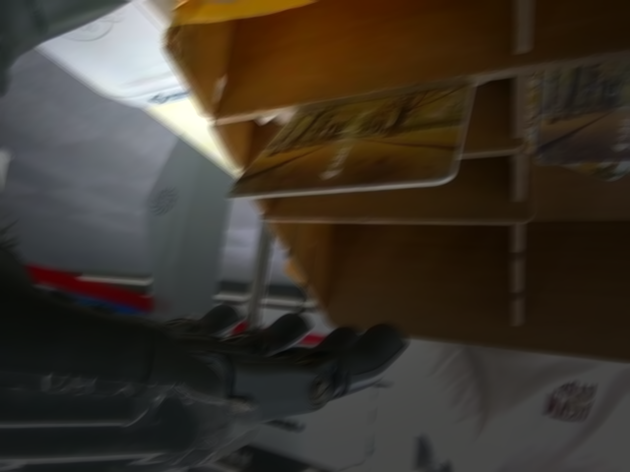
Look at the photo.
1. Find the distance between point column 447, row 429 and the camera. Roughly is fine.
Looks like 73 centimetres.
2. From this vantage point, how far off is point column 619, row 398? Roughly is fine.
Close to 71 centimetres.
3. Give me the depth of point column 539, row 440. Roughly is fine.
That's 71 centimetres.
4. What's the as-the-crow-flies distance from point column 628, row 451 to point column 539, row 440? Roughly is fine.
12 centimetres or so.
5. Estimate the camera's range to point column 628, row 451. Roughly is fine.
About 71 centimetres.
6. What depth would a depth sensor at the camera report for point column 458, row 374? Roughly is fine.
Roughly 73 centimetres.
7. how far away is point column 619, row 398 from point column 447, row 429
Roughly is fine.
My estimate is 26 centimetres.
